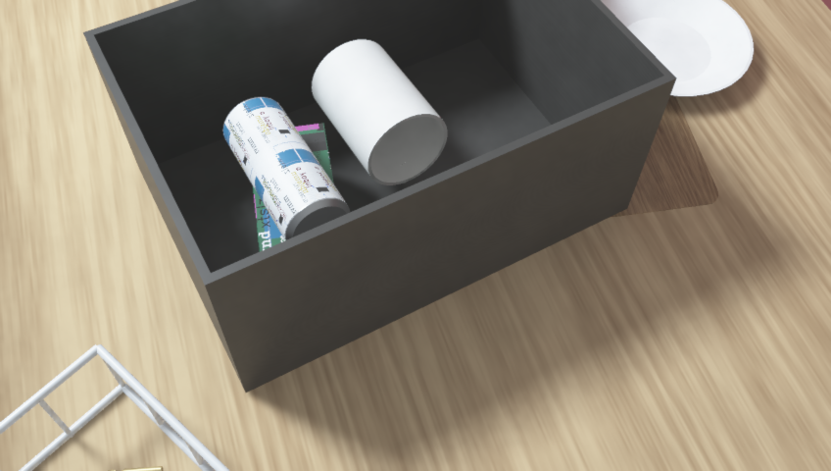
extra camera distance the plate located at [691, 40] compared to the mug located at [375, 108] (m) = 0.208
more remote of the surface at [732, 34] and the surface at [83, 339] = surface at [732, 34]
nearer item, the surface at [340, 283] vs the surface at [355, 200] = surface at [340, 283]
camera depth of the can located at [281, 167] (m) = 0.636
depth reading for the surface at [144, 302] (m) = 0.724
